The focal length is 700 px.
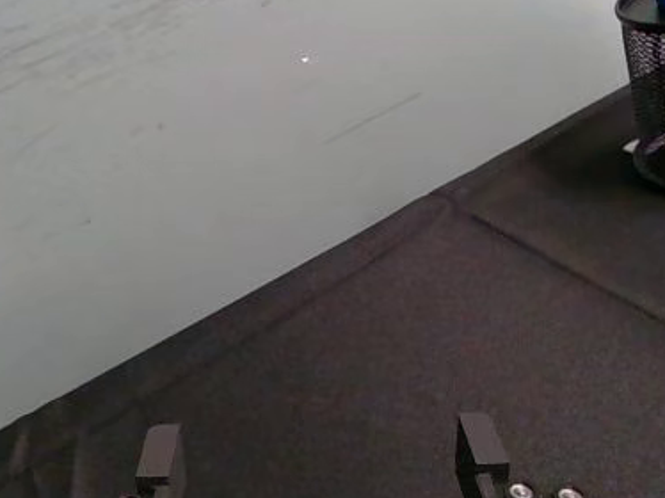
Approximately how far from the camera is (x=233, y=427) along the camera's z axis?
0.358 meters

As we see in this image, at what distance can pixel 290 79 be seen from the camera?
2.254 ft

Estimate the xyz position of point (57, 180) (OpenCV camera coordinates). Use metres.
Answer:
(-0.261, -0.065, 0.648)

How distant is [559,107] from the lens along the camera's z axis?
819 mm

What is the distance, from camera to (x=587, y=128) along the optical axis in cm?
46.8

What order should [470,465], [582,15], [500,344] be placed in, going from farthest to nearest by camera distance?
[582,15] > [500,344] > [470,465]

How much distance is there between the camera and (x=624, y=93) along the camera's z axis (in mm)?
490

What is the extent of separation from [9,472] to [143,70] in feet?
1.241

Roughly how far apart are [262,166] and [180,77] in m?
0.126

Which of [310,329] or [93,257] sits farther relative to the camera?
[93,257]

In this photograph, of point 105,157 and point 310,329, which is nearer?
point 310,329

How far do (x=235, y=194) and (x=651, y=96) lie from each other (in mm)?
440

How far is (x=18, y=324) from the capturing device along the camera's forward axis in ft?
2.277

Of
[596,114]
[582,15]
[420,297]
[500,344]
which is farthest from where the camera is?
[582,15]

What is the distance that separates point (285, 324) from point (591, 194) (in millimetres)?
191

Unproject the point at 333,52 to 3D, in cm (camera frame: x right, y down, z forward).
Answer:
(0.1, -19.8, 69.1)

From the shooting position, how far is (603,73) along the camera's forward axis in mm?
823

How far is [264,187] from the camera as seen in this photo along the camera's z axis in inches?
28.60

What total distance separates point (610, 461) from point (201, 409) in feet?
0.658

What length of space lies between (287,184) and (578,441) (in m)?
0.493

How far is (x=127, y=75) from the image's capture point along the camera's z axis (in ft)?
2.066

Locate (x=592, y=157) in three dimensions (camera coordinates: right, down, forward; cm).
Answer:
(16.1, -5.7, 43.9)

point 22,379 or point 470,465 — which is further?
point 22,379
